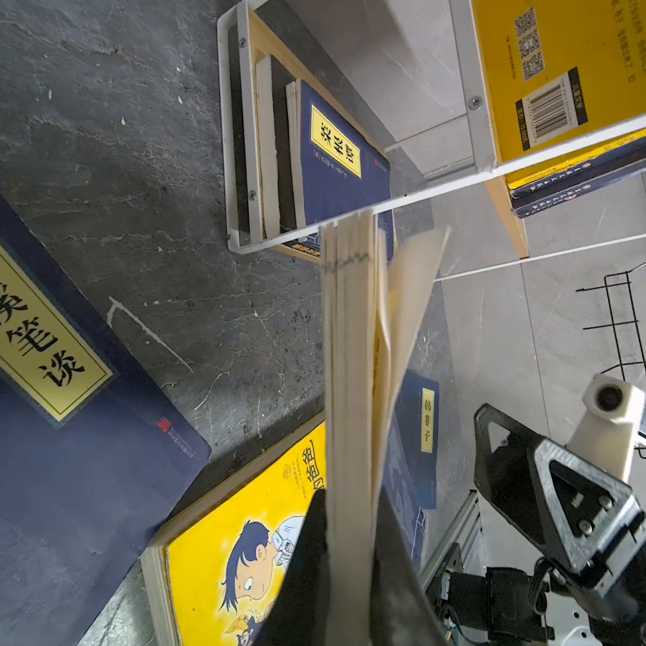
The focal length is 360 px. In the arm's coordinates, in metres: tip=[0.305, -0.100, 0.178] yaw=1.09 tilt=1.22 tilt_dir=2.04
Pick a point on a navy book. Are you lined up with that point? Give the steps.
Navy book: at (20, 456)
Spot straight below the gripper: (65, 499)
Gap right in the image ~ -0.022 m
Gap up in the image ~ 0.018 m
Image right, in the arm's axes = (cos(yaw), sin(yaw)) = (cos(1.09), sin(1.09)) = (0.462, 0.887)
Image up, in the arm's axes = (-sin(yaw), cos(yaw)) = (-0.887, 0.462)
Move = gap right * image right + gap up * image up = -0.022 * (0.462, 0.887) + 0.018 * (-0.887, 0.462) = (-0.026, -0.011) m
New position = tip + move = (0.305, -0.100) + (-0.026, -0.011) = (0.279, -0.111) m
Distance to move = sqrt((-0.026)**2 + (-0.011)**2) = 0.028 m
Lined up (within 0.02 m)? 0.028 >= 0.02, so no
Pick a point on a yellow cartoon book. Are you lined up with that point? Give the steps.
Yellow cartoon book: at (217, 555)
Spot straight below the gripper: (65, 499)
Gap right in the image ~ 0.091 m
Gap up in the image ~ -0.034 m
Image right, in the arm's axes = (cos(yaw), sin(yaw)) = (cos(1.09), sin(1.09)) = (0.462, 0.887)
Image up, in the arm's axes = (-sin(yaw), cos(yaw)) = (-0.887, 0.462)
Move = gap right * image right + gap up * image up = 0.091 * (0.462, 0.887) + (-0.034) * (-0.887, 0.462) = (0.072, 0.065) m
New position = tip + move = (0.305, -0.100) + (0.072, 0.065) = (0.377, -0.035) m
Distance to move = sqrt(0.072**2 + 0.065**2) = 0.097 m
Lined up (within 0.02 m)? 0.097 >= 0.02, so no
